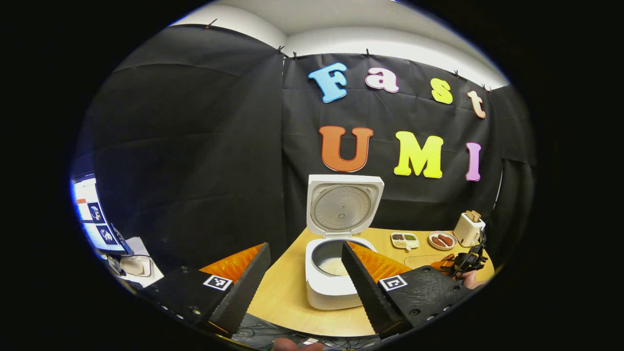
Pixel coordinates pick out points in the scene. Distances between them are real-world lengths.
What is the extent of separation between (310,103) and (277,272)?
98.5cm

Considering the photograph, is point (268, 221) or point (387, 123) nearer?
point (387, 123)

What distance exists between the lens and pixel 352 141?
2.751ft

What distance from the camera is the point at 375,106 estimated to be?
76.6 cm

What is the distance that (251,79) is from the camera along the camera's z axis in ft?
2.149

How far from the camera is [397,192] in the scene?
782 millimetres

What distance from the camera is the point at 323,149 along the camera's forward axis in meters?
0.885

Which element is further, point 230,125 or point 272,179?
point 272,179

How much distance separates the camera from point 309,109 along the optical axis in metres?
0.874

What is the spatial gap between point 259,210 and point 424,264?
859mm

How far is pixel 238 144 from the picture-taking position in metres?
0.680

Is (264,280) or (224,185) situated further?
(224,185)

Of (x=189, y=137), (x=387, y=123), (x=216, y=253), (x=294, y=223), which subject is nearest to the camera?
(x=189, y=137)

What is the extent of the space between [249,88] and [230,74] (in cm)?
15.1

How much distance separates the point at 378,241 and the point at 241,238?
694 mm

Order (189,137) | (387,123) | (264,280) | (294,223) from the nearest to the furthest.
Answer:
(264,280) → (189,137) → (387,123) → (294,223)

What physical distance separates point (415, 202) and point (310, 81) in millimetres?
1065

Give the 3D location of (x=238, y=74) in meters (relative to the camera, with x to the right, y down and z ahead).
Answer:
(-0.379, -0.596, 0.575)

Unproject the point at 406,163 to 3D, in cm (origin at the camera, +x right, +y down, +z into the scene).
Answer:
(53.8, -7.9, 75.5)

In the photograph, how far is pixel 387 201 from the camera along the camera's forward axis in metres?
0.801

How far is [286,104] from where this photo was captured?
0.884 m

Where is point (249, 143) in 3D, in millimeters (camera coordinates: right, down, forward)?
(-311, -189, 731)

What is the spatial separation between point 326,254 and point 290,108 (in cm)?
90.1
